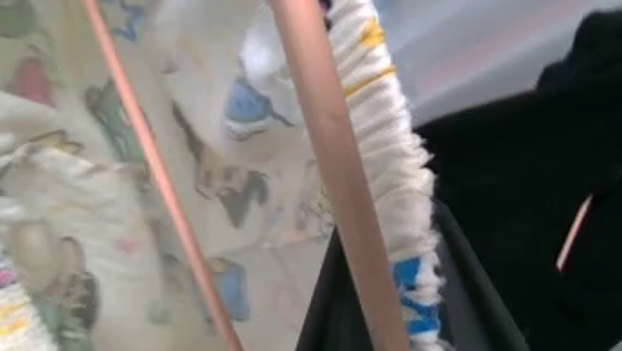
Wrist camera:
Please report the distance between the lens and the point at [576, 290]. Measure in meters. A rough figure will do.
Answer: 0.37 meters.
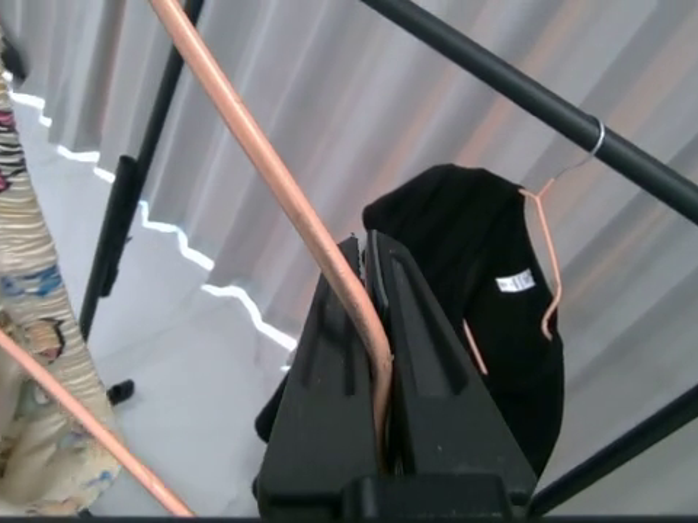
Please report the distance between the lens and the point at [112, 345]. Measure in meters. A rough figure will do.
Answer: 1.28 meters.
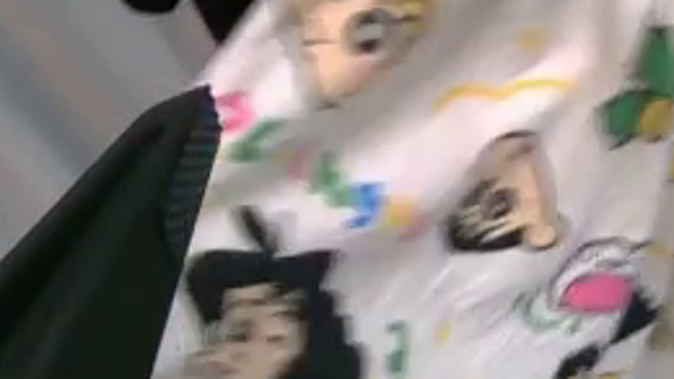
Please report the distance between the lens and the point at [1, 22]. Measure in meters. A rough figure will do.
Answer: 1.23 meters.
